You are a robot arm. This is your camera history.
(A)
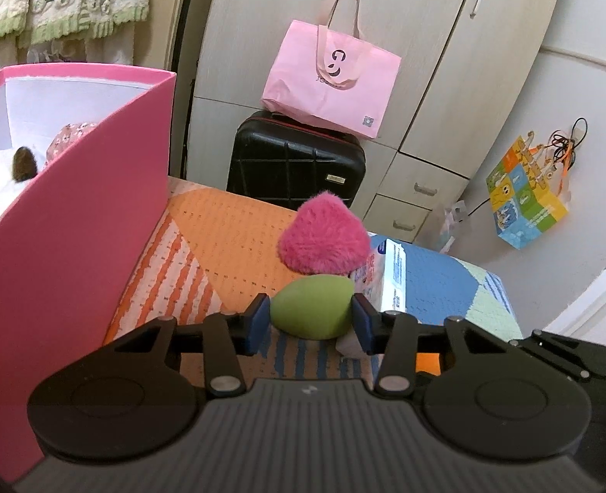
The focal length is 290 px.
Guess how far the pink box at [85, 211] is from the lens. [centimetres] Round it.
roughly 9 centimetres
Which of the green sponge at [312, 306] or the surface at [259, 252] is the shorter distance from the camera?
the green sponge at [312, 306]
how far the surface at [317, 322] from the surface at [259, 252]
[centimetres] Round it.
roughly 9 centimetres
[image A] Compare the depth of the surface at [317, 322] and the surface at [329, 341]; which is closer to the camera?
the surface at [317, 322]
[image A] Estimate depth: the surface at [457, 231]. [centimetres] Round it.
roughly 99 centimetres
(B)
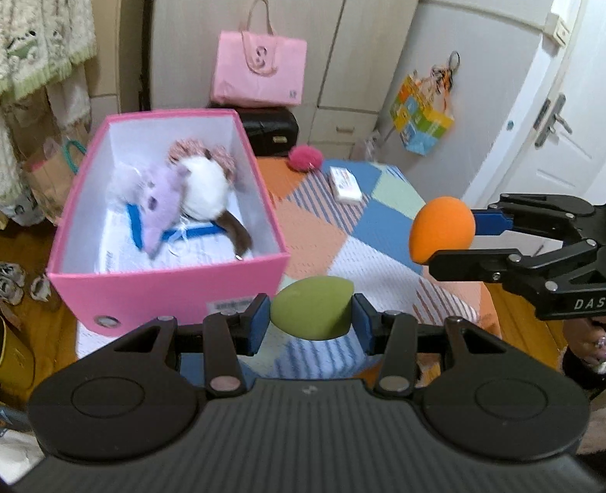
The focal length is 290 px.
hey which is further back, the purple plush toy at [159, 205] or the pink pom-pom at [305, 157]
the pink pom-pom
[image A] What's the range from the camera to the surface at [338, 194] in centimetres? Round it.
roughly 76 centimetres
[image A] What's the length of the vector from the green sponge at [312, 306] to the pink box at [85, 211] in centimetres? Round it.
roughly 12 centimetres
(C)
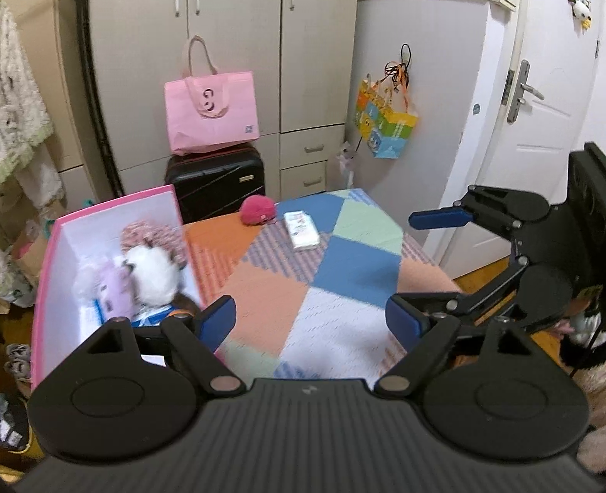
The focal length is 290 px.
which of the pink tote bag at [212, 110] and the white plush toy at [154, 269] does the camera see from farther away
the pink tote bag
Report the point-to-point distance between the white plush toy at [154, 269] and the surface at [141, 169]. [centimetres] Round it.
roughly 87 centimetres
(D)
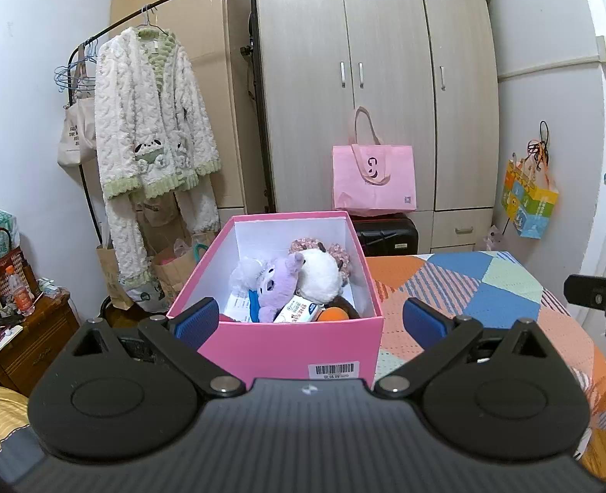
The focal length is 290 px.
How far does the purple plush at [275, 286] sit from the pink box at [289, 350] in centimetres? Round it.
roughly 12 centimetres
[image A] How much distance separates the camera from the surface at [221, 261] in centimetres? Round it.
roughly 20 centimetres
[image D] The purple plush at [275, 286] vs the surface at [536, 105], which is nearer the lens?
the purple plush at [275, 286]
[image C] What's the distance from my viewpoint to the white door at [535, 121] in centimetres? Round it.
roughly 73 centimetres
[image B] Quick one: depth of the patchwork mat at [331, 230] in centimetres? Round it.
roughly 43 centimetres
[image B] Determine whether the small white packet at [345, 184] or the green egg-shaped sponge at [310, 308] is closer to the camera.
the green egg-shaped sponge
